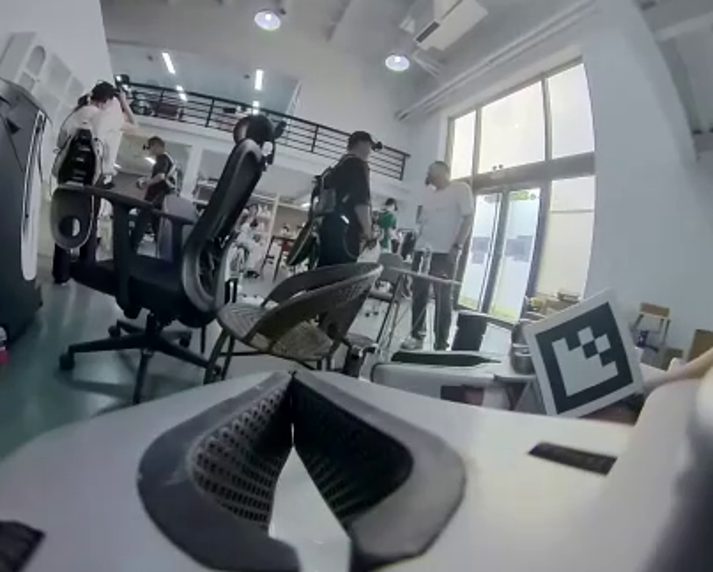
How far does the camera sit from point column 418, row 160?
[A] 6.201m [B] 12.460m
A
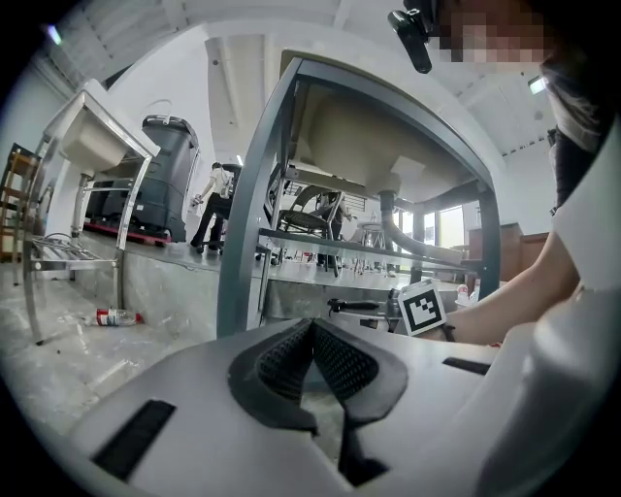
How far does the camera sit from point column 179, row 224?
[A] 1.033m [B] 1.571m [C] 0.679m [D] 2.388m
A
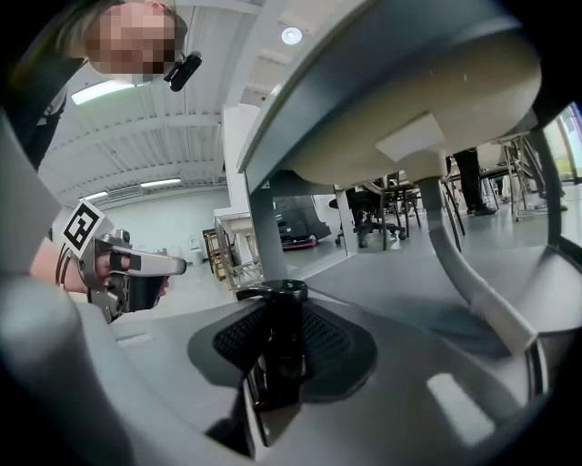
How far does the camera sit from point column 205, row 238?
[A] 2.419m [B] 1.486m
A
